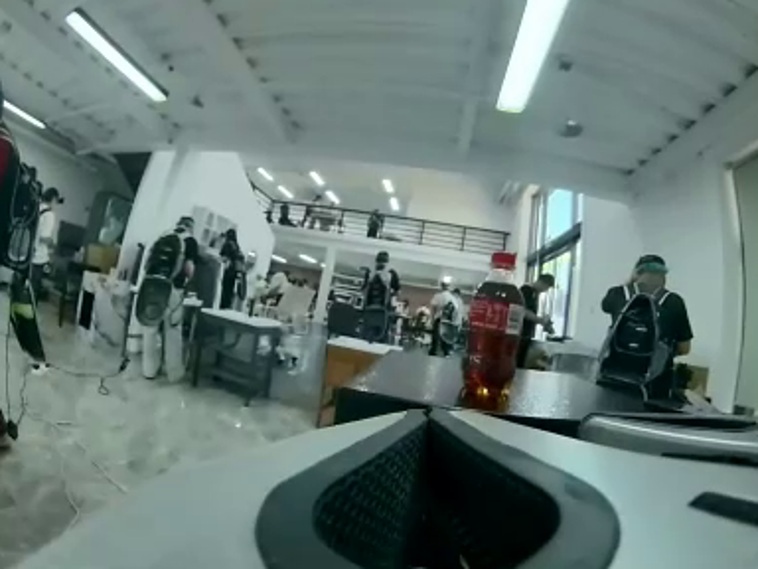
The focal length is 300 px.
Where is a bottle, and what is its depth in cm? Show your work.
Location: (492, 336)
Endpoints: (471, 328), (520, 332)
Apparent size = √((520 − 471)² + (332 − 328)²) = 49 px
Real size ≈ 5.3 cm
Distance from the camera = focal length × real size ÷ apparent size = 300 × 5.3 ÷ 49 = 32.4 cm
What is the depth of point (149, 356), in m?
2.210
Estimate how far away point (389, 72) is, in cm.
205.9
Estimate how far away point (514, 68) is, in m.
1.476
